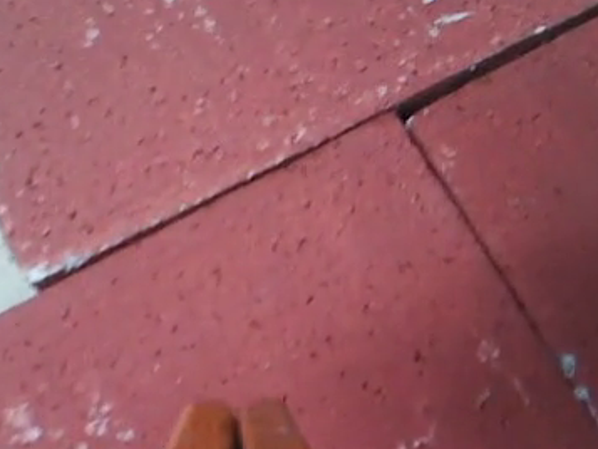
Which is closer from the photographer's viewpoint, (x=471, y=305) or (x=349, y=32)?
(x=471, y=305)

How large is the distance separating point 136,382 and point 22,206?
2.18 inches

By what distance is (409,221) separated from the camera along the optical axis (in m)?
0.211

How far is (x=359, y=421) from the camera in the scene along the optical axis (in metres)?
0.193

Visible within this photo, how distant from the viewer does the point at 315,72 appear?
0.225 meters

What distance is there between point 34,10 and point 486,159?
0.129 meters

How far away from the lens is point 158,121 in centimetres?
21.7

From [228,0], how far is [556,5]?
0.295ft

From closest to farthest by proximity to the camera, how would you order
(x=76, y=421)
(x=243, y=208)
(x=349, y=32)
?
1. (x=76, y=421)
2. (x=243, y=208)
3. (x=349, y=32)

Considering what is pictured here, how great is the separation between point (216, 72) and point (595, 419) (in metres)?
0.128

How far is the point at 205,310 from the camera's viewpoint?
0.199 m

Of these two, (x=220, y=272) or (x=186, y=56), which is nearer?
(x=220, y=272)

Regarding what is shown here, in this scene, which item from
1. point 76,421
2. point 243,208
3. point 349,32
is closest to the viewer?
point 76,421

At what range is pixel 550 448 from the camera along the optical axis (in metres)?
0.196

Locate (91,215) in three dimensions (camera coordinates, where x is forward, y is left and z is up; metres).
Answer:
(0.207, 0.053, 0.002)

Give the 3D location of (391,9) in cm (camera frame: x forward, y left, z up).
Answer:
(23.3, -2.5, 5.9)

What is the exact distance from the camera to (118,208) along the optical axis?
0.208 metres

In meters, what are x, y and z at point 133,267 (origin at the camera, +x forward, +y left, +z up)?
(0.201, 0.041, -0.011)

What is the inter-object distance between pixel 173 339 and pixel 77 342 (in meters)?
0.023

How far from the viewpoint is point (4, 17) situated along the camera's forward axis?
0.225 metres

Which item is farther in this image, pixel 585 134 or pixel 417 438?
pixel 585 134

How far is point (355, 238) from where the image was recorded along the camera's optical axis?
0.682 ft

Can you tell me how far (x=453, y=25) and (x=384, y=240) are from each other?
0.066 m
